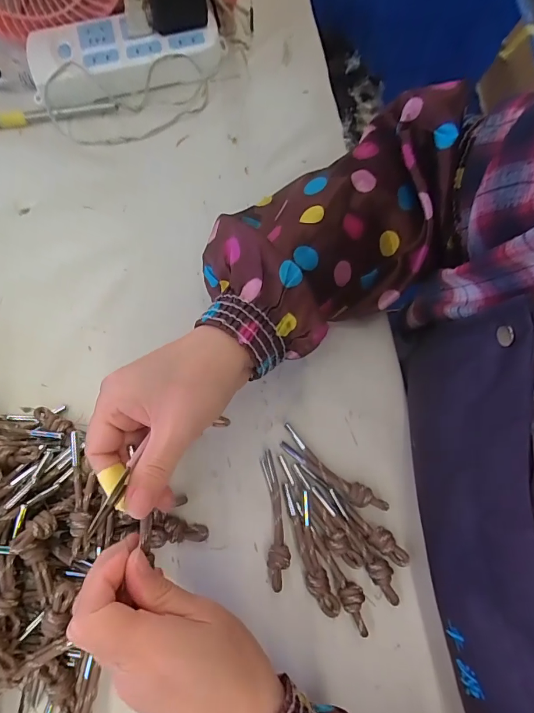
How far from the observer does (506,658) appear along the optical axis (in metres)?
0.20

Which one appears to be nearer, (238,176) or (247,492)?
(247,492)

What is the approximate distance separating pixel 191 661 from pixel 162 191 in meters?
0.37

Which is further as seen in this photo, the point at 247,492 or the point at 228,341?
the point at 247,492

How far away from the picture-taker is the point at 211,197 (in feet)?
1.27

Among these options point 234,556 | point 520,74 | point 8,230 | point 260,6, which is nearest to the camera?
point 234,556

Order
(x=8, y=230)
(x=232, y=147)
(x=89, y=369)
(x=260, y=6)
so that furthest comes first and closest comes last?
(x=260, y=6) > (x=232, y=147) > (x=8, y=230) > (x=89, y=369)

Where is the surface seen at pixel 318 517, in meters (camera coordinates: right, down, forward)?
(0.036, 0.116, 0.279)

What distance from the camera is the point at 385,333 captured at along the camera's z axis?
1.037 ft

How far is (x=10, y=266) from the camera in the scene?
1.138 feet

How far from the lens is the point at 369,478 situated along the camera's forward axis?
29.6cm

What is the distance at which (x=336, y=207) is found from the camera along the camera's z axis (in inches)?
10.74

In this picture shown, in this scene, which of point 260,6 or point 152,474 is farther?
point 260,6

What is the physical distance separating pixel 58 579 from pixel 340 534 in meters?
0.20

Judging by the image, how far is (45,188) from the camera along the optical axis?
376 millimetres

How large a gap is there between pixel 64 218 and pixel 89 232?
0.03 meters

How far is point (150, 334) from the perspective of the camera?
0.34m

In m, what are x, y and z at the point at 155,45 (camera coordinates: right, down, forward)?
(-0.111, -0.302, 0.410)

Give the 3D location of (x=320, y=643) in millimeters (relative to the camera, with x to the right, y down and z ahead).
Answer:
(36, 196, 259)

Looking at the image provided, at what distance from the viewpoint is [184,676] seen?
0.557 feet

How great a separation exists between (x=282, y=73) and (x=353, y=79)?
0.79 m

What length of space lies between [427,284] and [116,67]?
1.171 feet

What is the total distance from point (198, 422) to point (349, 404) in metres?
0.14
